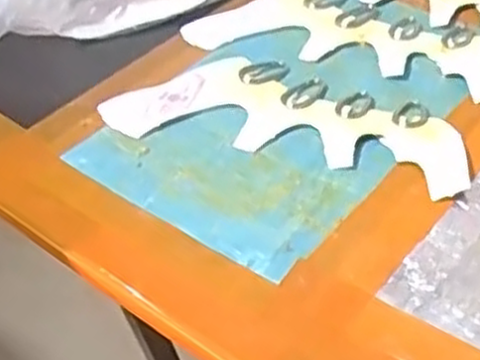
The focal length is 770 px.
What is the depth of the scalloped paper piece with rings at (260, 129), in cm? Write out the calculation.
Edge pixels: (97, 107), (469, 182)
Real size ~ 22.4 cm
Size in the image = sqrt((469 - 97)**2 + (182 - 107)**2) = 379 px
Depth = focal length * real size / size in the image = 770 * 22.4 / 379 = 45.5 cm
